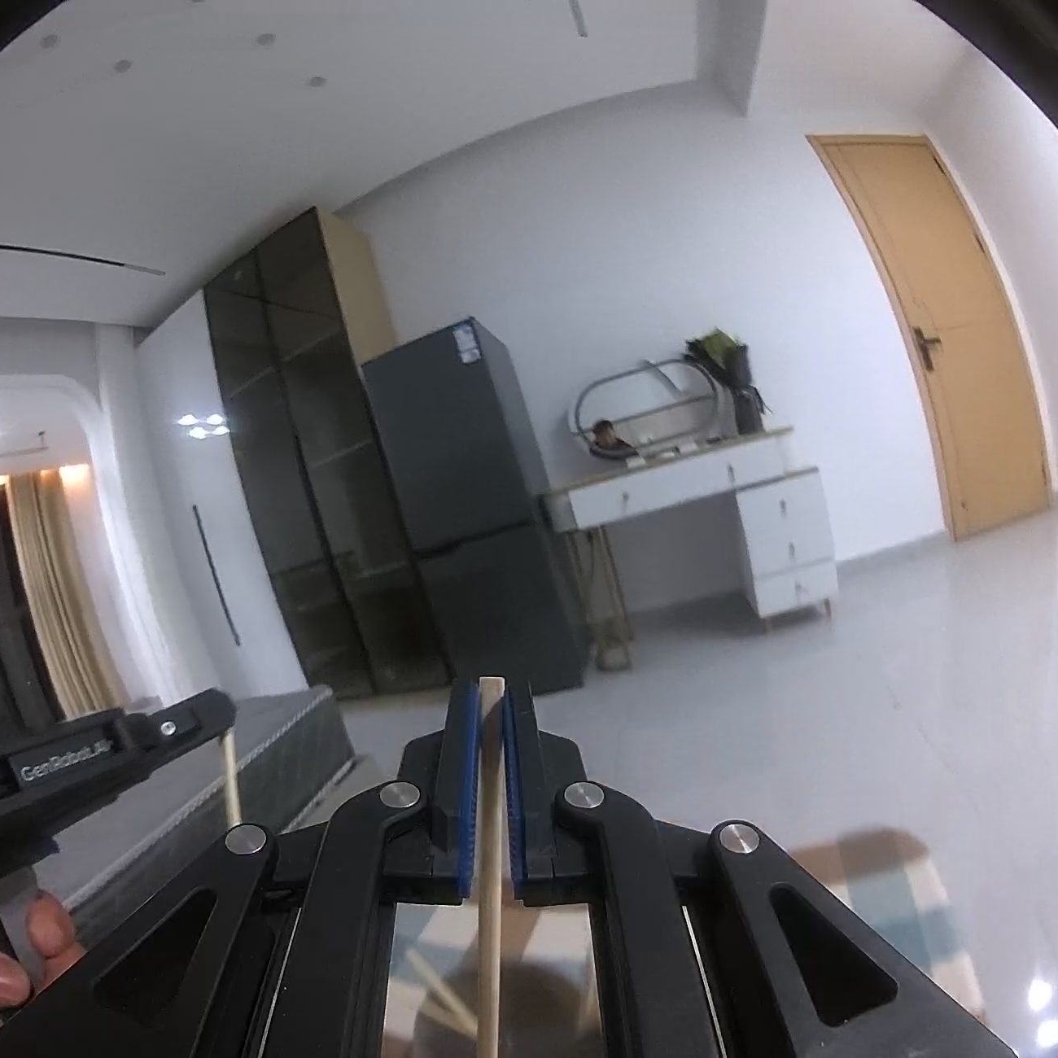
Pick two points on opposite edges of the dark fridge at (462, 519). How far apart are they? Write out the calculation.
Physical size ≈ 50.4 cm
Edge pixels: (407, 535), (539, 498)
Size in the image = √((539 - 407)² + (535 - 498)²) = 137 px
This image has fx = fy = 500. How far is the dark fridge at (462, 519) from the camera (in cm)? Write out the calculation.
Depth = focal length × physical size / size in the image = 500 × 50.4 / 137 = 183.9 cm
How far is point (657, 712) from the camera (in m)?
1.429
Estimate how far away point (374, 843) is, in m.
0.066
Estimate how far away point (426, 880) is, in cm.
6.5
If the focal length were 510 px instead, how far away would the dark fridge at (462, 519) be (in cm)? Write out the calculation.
Depth = focal length × physical size / size in the image = 510 × 50.4 / 137 = 187.6 cm
